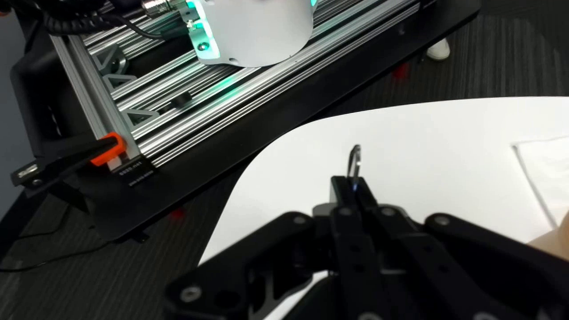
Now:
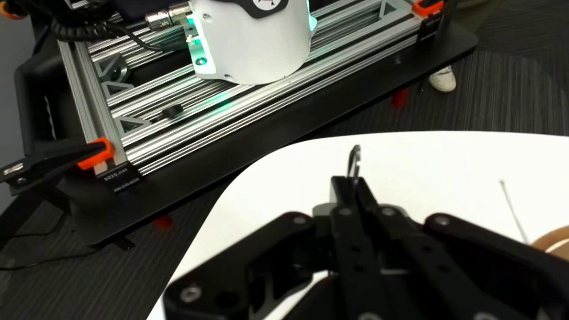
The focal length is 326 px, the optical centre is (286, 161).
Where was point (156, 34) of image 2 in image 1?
[152, 21]
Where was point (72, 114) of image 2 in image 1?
[74, 111]
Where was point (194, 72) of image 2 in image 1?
[197, 58]
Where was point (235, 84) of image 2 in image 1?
[240, 67]
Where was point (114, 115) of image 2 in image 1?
[120, 109]
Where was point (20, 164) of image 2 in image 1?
[34, 166]
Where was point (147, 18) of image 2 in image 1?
[144, 4]
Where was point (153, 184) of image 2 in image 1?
[167, 175]
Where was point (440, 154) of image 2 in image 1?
[452, 123]
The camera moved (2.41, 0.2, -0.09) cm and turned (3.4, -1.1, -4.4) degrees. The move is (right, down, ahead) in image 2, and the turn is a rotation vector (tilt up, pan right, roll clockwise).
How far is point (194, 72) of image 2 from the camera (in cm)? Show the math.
In image 1: (197, 58)
Lens distortion: small
Corrected for the turn = (197, 58) rotated by (-3.4, 1.1, 4.4) degrees = (212, 73)
Parallax in x = 212 − 194 = 18 px
Pixels from centre = 212 − 286 = -74 px
Depth = (focal length × move right − pixels from centre × move ahead) / parallax = (326 × 2.41 − (-74) × (-0.09)) / 18 = (785.66 − 6.66) / 18 = 779 / 18 = 43.3 cm
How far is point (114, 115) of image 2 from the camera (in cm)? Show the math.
In image 1: (120, 109)
Lens distortion: small
Corrected for the turn = (120, 109) rotated by (-3.4, 1.1, 4.4) degrees = (133, 117)
Parallax in x = 133 − 114 = 19 px
Pixels from centre = 133 − 286 = -153 px
Depth = (focal length × move right − pixels from centre × move ahead) / parallax = (326 × 2.41 − (-153) × (-0.09)) / 19 = (785.66 − 13.77) / 19 = 771.89 / 19 = 40.6 cm
